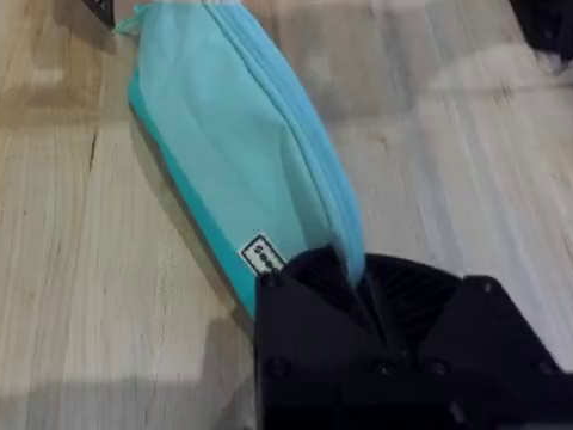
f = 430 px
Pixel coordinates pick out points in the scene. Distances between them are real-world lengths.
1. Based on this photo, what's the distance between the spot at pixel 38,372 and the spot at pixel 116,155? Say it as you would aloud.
fourteen centimetres
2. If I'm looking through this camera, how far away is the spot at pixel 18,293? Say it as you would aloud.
twenty-three centimetres
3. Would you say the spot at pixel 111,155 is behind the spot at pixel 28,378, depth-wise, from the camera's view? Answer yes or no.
yes
